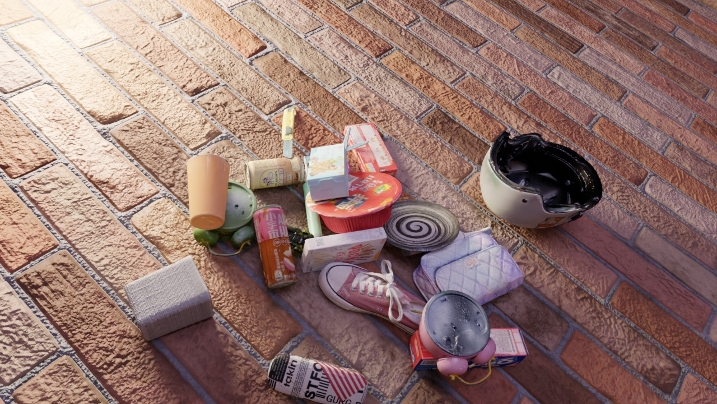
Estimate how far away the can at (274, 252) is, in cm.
94.5
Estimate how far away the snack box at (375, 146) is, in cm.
119.5
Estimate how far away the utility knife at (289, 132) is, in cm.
115.4
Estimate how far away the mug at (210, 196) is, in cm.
93.2
